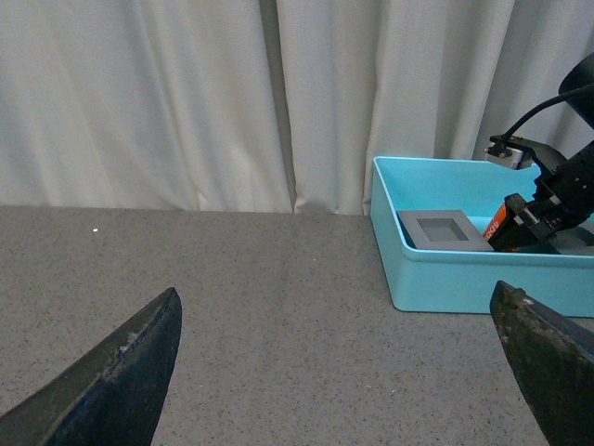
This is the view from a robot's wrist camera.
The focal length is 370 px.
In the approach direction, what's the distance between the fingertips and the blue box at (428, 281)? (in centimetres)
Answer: Roughly 25 cm.
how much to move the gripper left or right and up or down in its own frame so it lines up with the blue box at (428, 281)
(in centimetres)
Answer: 14 cm right / 19 cm down.
